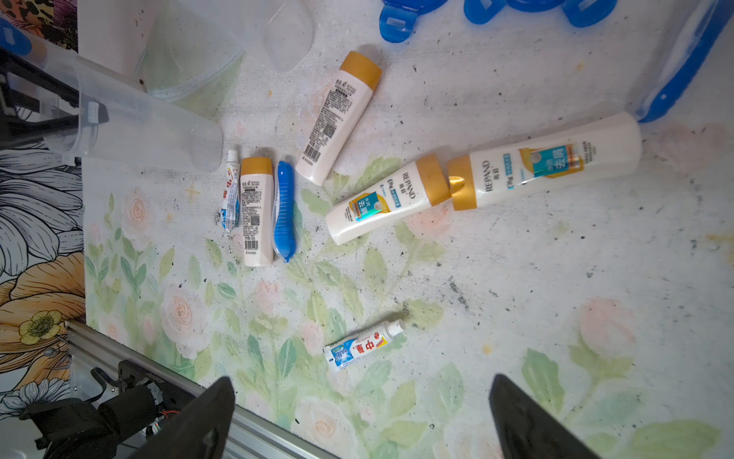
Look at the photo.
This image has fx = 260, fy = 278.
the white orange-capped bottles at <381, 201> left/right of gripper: right
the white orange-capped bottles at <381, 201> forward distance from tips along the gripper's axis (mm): 164
